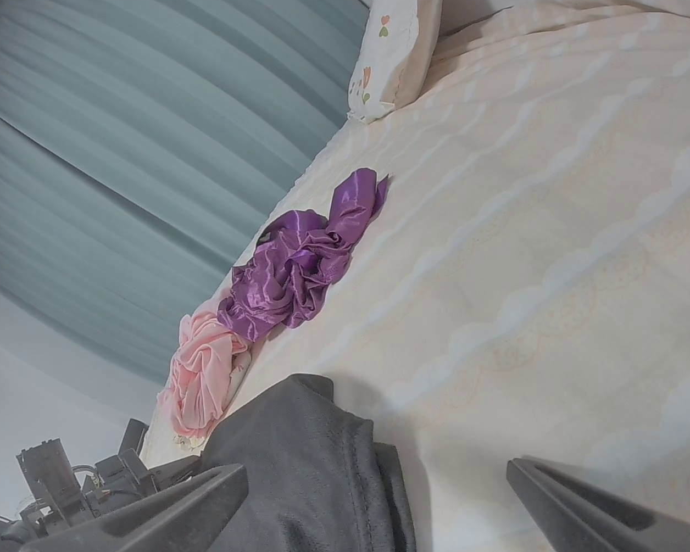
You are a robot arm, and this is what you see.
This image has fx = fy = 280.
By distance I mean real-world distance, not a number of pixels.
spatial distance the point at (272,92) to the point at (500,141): 140.6 cm
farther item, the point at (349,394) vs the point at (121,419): The point at (121,419)
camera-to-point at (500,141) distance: 21.1 cm
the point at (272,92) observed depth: 127.9 cm
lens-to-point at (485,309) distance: 13.4 cm
